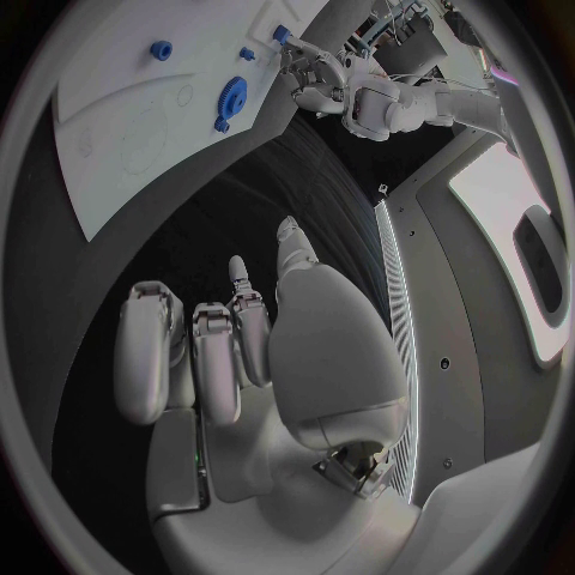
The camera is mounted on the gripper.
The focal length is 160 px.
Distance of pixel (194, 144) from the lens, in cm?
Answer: About 19.4 centimetres.
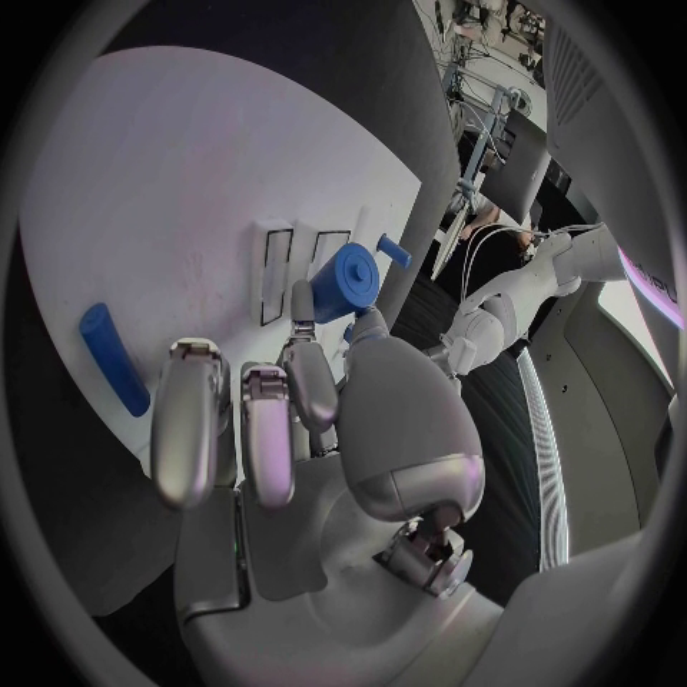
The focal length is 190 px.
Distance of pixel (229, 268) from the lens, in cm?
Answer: About 9.7 centimetres.
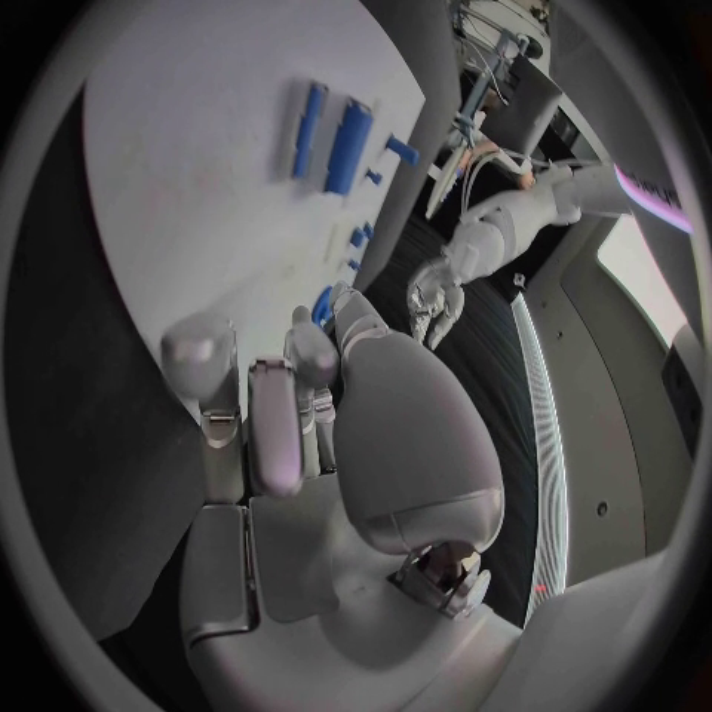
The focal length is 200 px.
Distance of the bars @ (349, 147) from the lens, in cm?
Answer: About 12.2 centimetres.
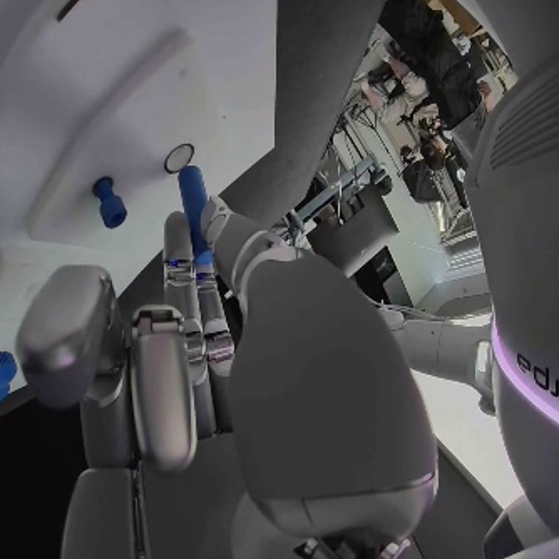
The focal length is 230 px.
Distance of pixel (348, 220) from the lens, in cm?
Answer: About 137.4 centimetres.
